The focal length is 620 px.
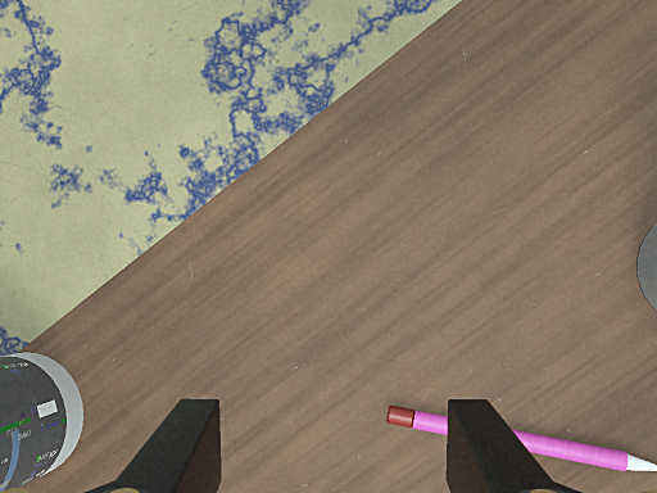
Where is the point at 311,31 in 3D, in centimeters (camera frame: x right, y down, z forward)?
(-0.9, -10.6, 30.3)

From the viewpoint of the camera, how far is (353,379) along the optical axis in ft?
0.961

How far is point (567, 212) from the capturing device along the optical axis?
28.1cm

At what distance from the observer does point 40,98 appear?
32.4 centimetres

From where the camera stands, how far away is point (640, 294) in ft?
0.903

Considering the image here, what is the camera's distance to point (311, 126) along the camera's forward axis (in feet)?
0.987

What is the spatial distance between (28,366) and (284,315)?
0.125m

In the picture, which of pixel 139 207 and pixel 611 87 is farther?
pixel 139 207

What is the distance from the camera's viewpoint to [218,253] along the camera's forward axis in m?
0.305

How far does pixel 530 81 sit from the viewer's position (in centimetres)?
28.6

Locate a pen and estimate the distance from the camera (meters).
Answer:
(531, 442), 0.272 meters

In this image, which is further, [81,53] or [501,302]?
[81,53]

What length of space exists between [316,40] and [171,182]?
0.332 ft

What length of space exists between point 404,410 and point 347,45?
17.6 cm

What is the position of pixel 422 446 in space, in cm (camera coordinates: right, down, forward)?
(4.4, 9.3, 28.7)

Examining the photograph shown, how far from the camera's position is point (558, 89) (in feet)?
0.932

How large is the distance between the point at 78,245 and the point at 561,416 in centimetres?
24.9

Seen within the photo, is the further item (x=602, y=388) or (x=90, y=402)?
(x=90, y=402)
